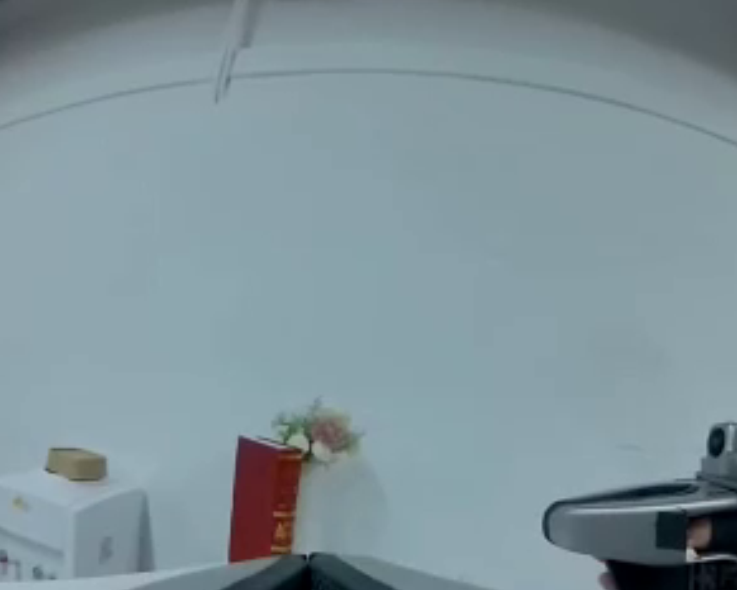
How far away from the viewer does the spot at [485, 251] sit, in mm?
about 1033 mm

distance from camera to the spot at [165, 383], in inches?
about 36.2 in

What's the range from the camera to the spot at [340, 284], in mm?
about 1000 mm

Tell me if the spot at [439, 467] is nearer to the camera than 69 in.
yes

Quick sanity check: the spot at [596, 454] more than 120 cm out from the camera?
no

